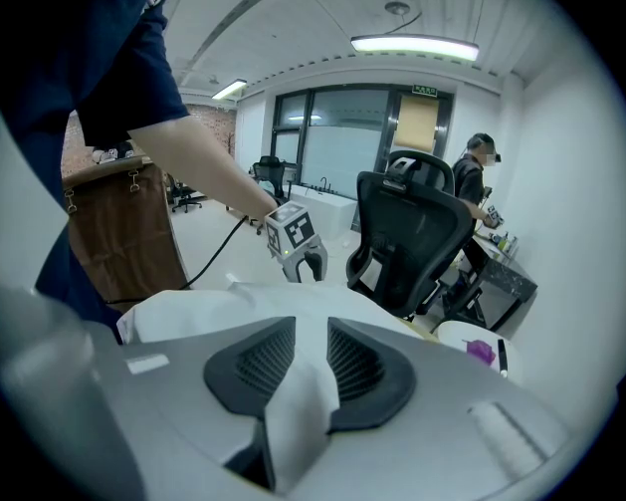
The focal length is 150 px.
Determine whether point (339,126) is positioned at a distance of less than 5 metres from the camera. (Y/N) Y
Of point (352,190) and point (391,149), which has the smaller depth? It's point (391,149).
Given point (415,122) and point (427,158), return the one closer to the camera. I'd say point (427,158).
is the camera less than 4 metres away from point (348,204)
(Y/N) Y
Say the depth of point (299,106). (in m) Round it. 2.4 metres or so.
